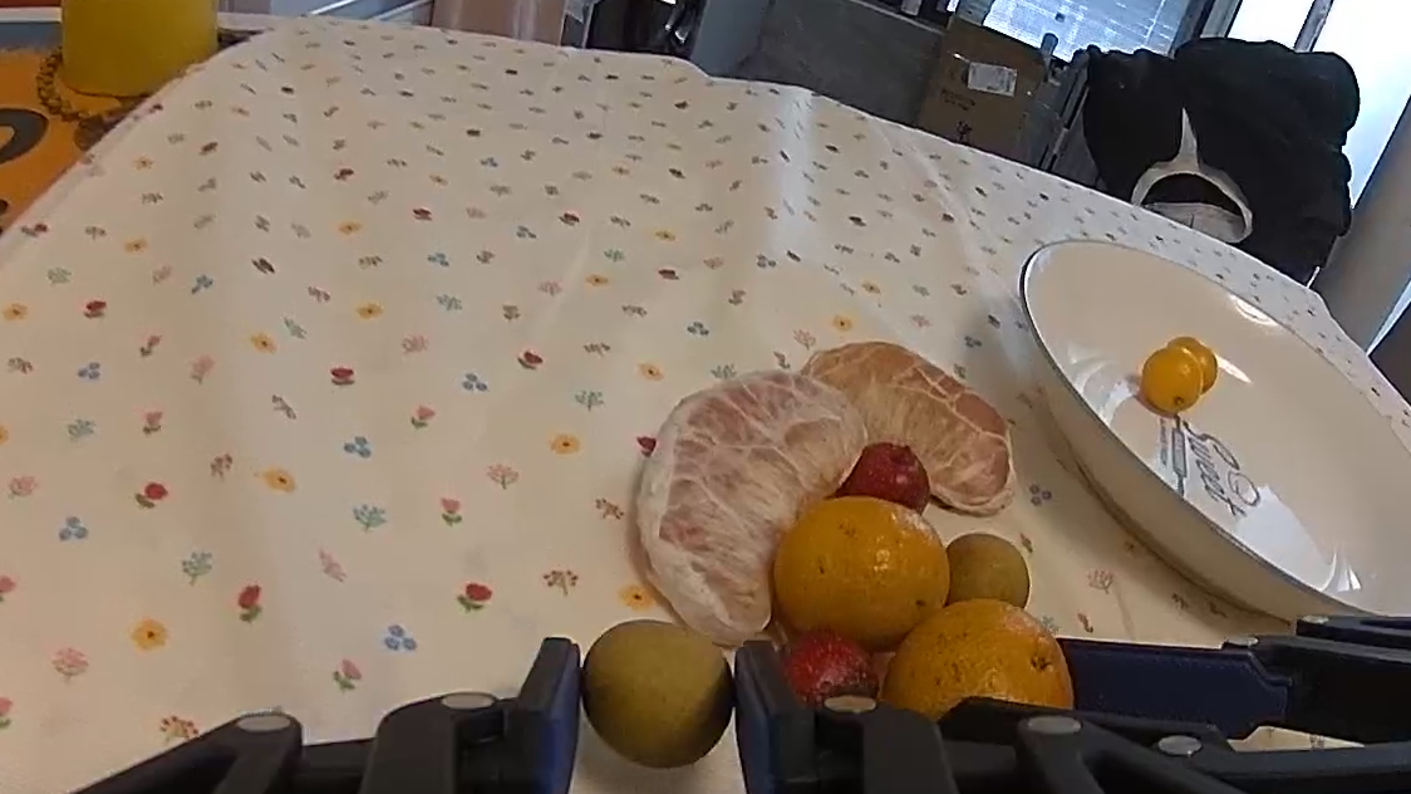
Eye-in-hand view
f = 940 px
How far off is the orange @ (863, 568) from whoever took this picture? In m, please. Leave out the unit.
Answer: 0.195
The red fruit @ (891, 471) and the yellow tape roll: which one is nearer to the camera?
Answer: red fruit
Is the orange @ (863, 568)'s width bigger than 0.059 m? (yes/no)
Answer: no
